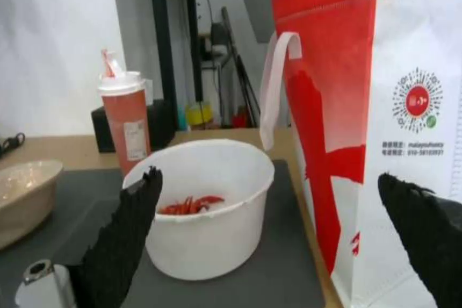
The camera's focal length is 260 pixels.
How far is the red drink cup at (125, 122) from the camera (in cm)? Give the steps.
Physical size ≈ 6.9 cm
Edge pixels: (110, 127), (146, 116)
Size in the image = √((146 − 110)² + (127 − 116)²) = 38 px
Distance from the camera = focal length × physical size ÷ size in the image = 260 × 6.9 ÷ 38 = 47.2 cm
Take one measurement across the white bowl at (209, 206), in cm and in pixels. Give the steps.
Physical size ≈ 22.3 cm
Edge pixels: (185, 143), (233, 269)
Size in the image = √((233 − 185)² + (269 − 143)²) = 135 px
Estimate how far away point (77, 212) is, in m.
0.527
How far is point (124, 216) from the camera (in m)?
0.088
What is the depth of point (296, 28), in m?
0.302
